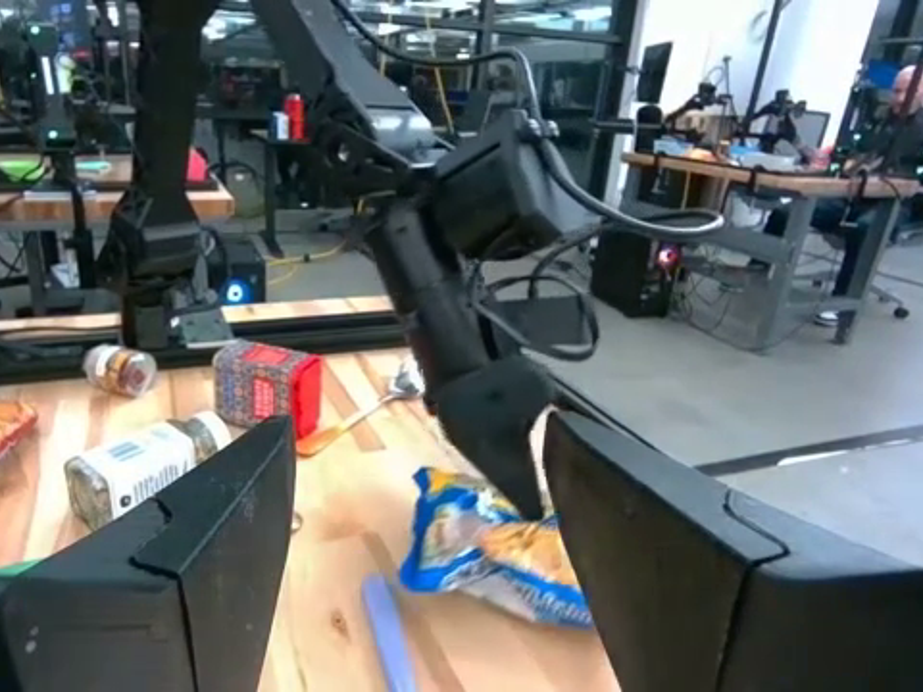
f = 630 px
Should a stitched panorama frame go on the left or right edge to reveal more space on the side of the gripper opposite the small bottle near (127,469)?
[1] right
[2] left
1
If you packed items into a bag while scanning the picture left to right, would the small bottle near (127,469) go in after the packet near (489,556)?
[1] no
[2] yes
1
